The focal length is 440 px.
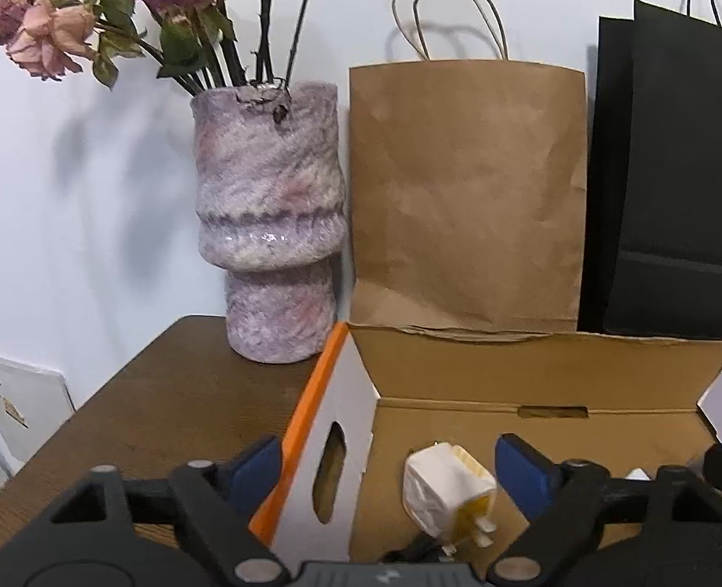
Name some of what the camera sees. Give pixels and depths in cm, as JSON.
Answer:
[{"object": "plug", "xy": [448, 491], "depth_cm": 19.8}, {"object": "open cardboard box", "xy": [541, 375], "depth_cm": 30.4}, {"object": "dark brown wooden table", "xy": [167, 404], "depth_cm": 33.8}, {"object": "brown paper bag", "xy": [466, 197], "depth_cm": 34.9}, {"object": "black paper bag", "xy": [718, 203], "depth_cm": 25.6}, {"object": "mottled purple vase", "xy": [270, 221], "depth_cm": 33.4}]

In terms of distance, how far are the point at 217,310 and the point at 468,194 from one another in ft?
1.09

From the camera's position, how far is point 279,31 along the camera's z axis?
1.272ft

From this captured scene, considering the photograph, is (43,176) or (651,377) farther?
(43,176)

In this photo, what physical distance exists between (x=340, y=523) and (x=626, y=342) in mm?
236

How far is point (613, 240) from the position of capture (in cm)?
29.8

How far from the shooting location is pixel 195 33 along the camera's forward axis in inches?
11.13

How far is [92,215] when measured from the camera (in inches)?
20.50

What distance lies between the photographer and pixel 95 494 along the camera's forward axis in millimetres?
78

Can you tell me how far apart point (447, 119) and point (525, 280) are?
149mm

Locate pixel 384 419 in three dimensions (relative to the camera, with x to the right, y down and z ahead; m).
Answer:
(0.017, 0.092, 0.316)

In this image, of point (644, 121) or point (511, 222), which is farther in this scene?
point (511, 222)

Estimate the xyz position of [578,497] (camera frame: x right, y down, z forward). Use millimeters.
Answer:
(45, 42, 77)

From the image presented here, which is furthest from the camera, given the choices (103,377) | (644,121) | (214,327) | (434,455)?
(103,377)

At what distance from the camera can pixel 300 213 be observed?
0.34m

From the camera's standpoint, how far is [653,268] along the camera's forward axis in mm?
286

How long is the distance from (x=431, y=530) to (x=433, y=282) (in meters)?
0.22

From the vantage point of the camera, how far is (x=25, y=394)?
0.71 meters
